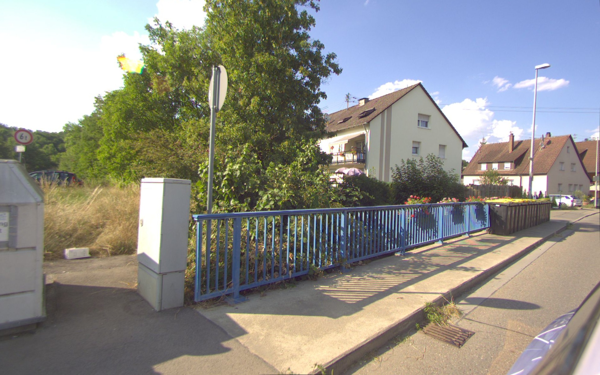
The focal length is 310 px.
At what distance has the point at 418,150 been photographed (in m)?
30.1

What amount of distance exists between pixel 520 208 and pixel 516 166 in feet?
142

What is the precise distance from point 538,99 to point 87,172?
126 ft

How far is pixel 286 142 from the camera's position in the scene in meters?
12.6

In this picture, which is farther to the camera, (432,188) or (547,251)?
(432,188)

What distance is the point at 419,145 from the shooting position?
3039cm

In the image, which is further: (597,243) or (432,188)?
(432,188)

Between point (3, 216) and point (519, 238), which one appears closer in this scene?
point (3, 216)

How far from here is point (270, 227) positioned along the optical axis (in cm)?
566

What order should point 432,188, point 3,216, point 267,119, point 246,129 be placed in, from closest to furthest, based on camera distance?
point 3,216 → point 246,129 → point 267,119 → point 432,188

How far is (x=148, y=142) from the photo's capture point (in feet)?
34.2

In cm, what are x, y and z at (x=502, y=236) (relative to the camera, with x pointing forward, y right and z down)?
(924, 615, 150)

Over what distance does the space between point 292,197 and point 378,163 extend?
2368cm

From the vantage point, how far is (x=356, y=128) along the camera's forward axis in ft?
94.8

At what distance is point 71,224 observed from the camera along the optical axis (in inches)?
257

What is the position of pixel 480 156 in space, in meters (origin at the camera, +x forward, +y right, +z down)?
(53.58, 31.94, -4.56)

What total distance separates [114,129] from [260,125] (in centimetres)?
897

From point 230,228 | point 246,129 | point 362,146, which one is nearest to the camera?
point 230,228

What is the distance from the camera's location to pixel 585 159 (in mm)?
44021

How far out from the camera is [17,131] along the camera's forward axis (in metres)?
12.0

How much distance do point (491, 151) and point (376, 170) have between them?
35890 mm

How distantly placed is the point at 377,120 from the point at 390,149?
9.50ft

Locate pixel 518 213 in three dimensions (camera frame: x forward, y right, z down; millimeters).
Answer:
(10690, 7659, 998)
